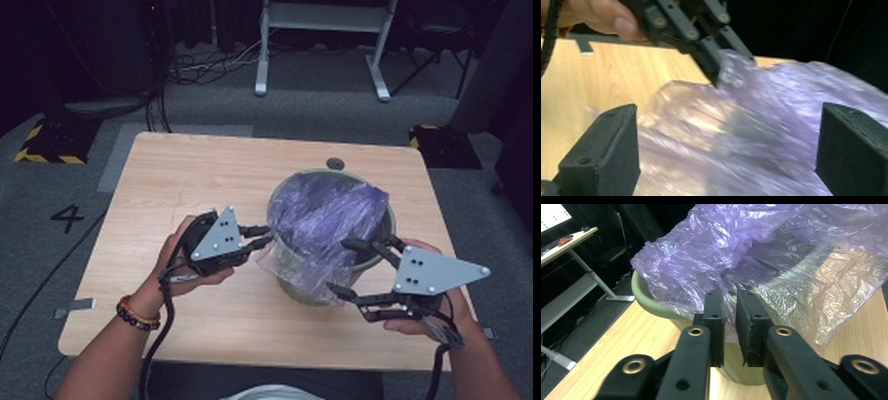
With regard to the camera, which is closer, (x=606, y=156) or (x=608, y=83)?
(x=606, y=156)

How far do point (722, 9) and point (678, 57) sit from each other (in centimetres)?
39.1

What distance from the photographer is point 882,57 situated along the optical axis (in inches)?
60.84

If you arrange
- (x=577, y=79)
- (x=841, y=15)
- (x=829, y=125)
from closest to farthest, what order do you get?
(x=829, y=125) < (x=577, y=79) < (x=841, y=15)

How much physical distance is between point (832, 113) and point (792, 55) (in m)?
1.663

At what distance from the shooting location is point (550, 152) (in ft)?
1.188

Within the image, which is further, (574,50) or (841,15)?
(841,15)

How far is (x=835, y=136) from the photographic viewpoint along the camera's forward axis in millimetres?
92

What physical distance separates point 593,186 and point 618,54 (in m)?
0.520

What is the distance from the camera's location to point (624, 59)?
55.0cm

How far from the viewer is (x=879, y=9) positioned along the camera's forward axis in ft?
4.833

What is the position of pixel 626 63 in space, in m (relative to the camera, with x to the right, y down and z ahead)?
(-0.151, -0.059, 0.545)

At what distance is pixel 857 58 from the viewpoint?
1593 millimetres

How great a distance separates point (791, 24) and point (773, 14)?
4.45 inches

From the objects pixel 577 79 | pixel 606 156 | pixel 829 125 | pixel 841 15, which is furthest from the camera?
pixel 841 15

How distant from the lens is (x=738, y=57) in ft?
0.714

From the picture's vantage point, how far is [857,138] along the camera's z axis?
8.2cm

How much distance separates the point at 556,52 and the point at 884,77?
59.73 inches

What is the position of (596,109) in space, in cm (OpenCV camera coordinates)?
(-16.3, 1.5, 43.8)

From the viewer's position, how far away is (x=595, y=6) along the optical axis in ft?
0.752

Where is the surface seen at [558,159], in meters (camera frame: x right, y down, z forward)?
(-0.179, 0.070, 0.358)

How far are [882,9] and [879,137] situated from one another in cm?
161.0

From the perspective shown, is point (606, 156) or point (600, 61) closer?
point (606, 156)
